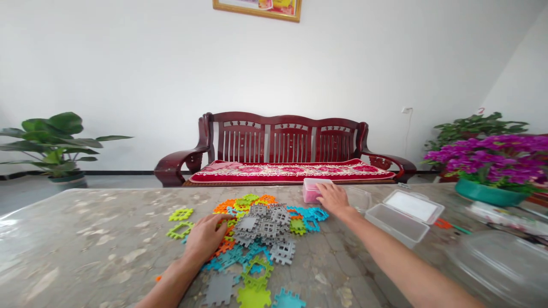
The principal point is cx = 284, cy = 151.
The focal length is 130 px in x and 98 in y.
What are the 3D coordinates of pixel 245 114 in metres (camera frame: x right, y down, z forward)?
(-0.382, -0.486, 1.326)

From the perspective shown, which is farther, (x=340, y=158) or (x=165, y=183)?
(x=340, y=158)

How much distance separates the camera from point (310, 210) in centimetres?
46.6

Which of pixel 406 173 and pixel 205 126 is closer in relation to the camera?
pixel 406 173

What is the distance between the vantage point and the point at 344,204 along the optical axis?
399 mm

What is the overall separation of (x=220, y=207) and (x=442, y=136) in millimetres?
2596

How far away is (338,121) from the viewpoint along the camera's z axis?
4.920ft

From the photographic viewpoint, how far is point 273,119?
1.343 meters

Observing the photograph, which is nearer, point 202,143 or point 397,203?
point 397,203

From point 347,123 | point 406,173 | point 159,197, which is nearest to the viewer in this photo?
point 159,197

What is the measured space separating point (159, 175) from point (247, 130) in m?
0.814

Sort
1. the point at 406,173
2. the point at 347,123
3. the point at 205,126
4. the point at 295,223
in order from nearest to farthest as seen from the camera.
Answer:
the point at 295,223
the point at 406,173
the point at 205,126
the point at 347,123

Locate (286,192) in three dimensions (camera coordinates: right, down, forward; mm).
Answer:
(10, 238, 595)

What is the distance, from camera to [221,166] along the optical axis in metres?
1.192

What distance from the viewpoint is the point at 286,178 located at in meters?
0.959

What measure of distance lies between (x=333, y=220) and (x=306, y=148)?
106.7cm

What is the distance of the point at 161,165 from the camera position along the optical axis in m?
0.807

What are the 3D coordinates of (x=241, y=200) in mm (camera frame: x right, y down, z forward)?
(-159, 239, 499)

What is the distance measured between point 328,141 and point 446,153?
925 mm

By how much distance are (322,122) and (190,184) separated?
4.427ft

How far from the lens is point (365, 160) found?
1.484m

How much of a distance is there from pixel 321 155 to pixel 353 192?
0.967 meters

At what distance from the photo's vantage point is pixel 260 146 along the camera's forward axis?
54.33 inches
